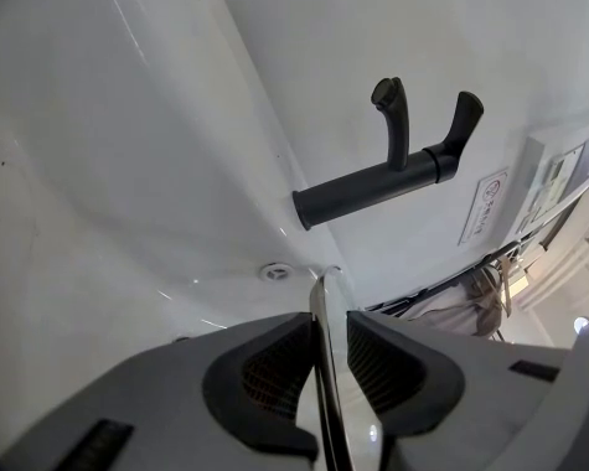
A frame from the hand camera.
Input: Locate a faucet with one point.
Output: (389, 179)
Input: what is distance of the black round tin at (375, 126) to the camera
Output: I can't spot any black round tin.
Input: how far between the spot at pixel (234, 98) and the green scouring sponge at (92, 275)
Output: No green scouring sponge in view, so I can't say.
